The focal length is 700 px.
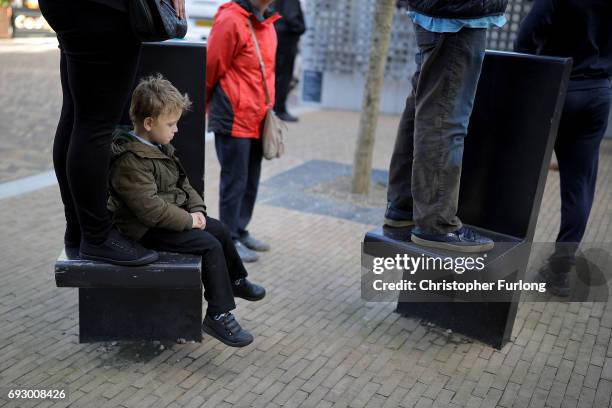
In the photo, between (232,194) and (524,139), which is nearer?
(524,139)

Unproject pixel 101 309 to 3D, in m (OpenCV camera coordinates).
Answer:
(-0.99, 0.51, 3.37)

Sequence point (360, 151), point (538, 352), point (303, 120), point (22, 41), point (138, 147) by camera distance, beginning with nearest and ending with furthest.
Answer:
point (138, 147), point (538, 352), point (360, 151), point (303, 120), point (22, 41)

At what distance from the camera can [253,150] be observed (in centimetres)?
486

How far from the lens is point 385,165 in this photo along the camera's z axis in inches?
316

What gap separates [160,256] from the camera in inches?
125

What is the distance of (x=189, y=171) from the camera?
349cm

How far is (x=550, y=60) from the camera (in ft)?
10.8

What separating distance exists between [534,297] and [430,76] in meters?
1.93

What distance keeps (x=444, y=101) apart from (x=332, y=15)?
861 cm

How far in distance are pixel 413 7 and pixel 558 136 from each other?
1590 millimetres

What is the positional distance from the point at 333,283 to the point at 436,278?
1032 mm

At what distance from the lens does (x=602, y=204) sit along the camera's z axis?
661cm

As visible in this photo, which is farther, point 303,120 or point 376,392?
point 303,120

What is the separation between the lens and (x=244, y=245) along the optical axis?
5047 mm

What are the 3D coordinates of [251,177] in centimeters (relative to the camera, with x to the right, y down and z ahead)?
(-39, -19, 497)

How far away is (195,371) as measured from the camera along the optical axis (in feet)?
11.0

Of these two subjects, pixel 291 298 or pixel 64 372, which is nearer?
pixel 64 372

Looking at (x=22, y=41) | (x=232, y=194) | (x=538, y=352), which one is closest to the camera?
(x=538, y=352)

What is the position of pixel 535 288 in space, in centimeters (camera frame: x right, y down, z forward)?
(150, 55, 455)

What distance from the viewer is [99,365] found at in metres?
3.34

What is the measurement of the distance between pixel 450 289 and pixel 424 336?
0.38m

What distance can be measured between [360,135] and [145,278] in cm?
400
